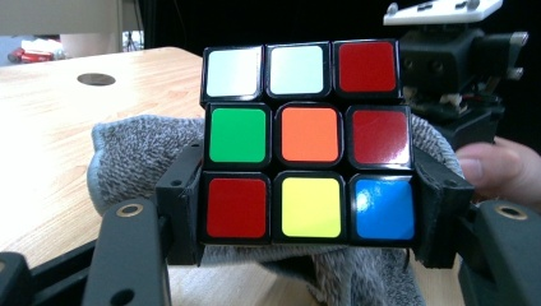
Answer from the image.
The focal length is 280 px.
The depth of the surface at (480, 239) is 6.2 centimetres.
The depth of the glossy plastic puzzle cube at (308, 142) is 8.3 centimetres.
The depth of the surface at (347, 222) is 8.1 centimetres.
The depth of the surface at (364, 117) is 8.3 centimetres.
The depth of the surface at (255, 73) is 8.7 centimetres.
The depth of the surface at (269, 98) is 8.6 centimetres.
